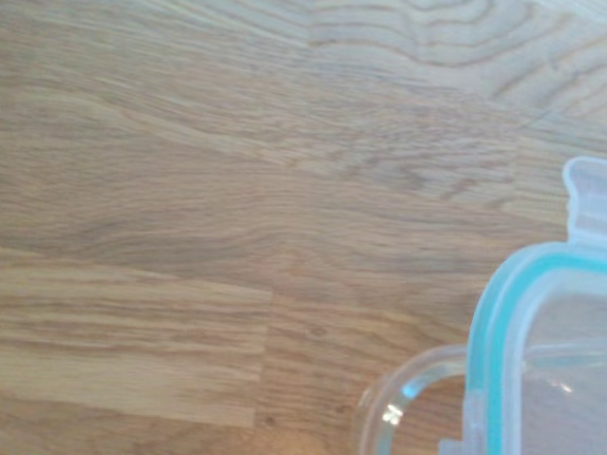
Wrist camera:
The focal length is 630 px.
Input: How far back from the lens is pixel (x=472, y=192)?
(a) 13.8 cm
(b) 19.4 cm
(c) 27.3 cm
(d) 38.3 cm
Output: (c) 27.3 cm
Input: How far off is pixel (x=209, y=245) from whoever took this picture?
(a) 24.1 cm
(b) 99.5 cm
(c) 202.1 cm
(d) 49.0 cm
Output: (a) 24.1 cm
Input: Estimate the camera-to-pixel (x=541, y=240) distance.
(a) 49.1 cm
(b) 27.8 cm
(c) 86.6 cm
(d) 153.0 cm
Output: (b) 27.8 cm
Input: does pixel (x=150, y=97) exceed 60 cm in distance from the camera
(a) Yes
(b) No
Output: (b) No
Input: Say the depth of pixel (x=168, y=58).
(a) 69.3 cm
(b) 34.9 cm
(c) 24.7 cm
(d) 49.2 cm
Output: (c) 24.7 cm
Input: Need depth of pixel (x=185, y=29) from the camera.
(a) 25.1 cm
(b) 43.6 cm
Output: (a) 25.1 cm
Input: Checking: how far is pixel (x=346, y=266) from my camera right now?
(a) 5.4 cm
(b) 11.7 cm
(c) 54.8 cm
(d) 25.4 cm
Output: (d) 25.4 cm
